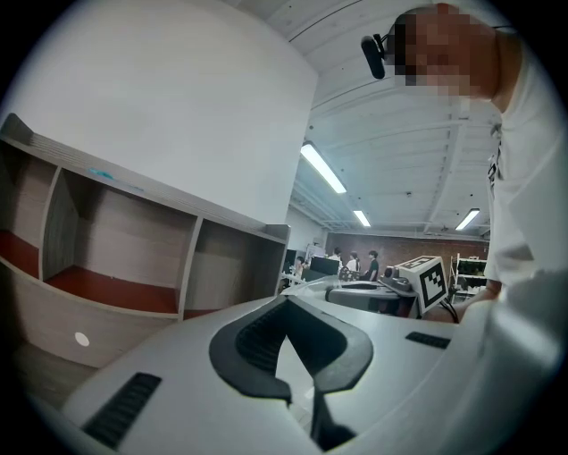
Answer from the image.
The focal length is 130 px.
Prompt: how far away is the point at [396, 189] from the camera in this shot
In centimetres, please. Round it. Write numbers in words.
Response: two hundred twenty-five centimetres

Prompt: camera to the point at [389, 242] distance pls
In centimetres, please. Round it. Write numbers in words.
Response: three hundred ninety-six centimetres

Prompt: How far away from the viewer does the point at [388, 169] sit in centimetres? Round it. Write numbers in words.
Response: one hundred eighty-five centimetres

Prompt: please estimate depth for the point at [241, 296]
In centimetres, please. Round it. Write numbers in words.
Response: forty-five centimetres

Prompt: What's the spatial distance between the point at [190, 275] and the point at [396, 189] in centimetres? Round it. Write numbers in words.
Response: three hundred thirty-six centimetres

Prompt: please estimate depth for the point at [355, 331]
In centimetres, please. Round it. Write numbers in words.
Response: five centimetres

